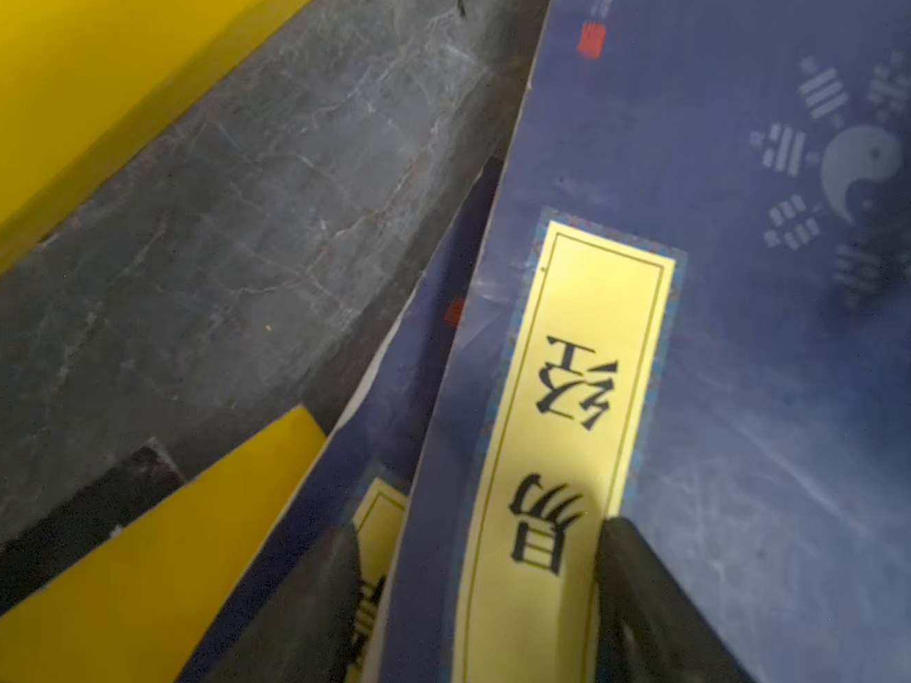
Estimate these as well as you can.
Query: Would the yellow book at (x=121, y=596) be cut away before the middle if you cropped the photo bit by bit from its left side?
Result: yes
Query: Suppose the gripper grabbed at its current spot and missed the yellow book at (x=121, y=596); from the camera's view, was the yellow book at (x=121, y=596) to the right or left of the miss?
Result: left
